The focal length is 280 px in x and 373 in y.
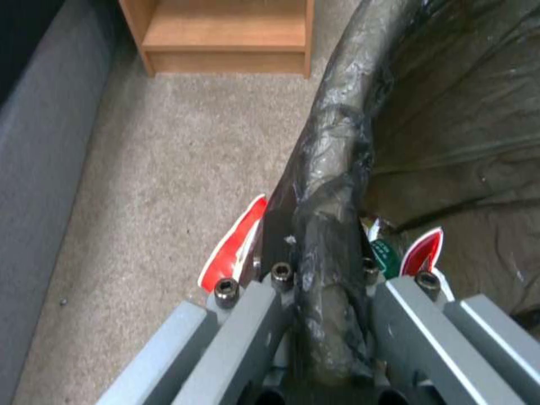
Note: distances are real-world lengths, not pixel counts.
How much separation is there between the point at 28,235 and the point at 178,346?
0.499 meters

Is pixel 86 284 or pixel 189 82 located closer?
pixel 86 284

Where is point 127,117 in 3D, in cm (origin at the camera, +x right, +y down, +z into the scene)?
(-32.6, -15.2, 62.7)

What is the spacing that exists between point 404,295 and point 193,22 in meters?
0.690

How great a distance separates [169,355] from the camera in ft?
0.242

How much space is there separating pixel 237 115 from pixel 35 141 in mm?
362

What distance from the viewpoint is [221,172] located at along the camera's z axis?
22.06 inches

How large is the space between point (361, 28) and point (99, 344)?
50.7cm

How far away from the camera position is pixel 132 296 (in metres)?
0.471

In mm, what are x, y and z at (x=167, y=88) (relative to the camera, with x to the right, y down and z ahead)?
(-245, -212, 659)

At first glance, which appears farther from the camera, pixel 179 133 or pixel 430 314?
pixel 179 133

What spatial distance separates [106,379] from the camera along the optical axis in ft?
1.387

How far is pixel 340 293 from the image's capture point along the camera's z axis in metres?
0.093

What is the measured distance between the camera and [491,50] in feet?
0.600

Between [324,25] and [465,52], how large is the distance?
2.004 feet

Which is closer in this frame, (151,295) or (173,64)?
(151,295)

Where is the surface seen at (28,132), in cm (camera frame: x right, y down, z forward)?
(-37.3, -8.5, 41.9)

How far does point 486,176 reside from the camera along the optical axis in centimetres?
25.4

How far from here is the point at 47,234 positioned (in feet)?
1.539

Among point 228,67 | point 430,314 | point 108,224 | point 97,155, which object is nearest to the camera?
point 430,314

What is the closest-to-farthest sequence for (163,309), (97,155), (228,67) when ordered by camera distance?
(163,309) < (97,155) < (228,67)

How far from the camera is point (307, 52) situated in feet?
1.980

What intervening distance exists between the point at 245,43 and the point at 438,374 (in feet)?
2.045
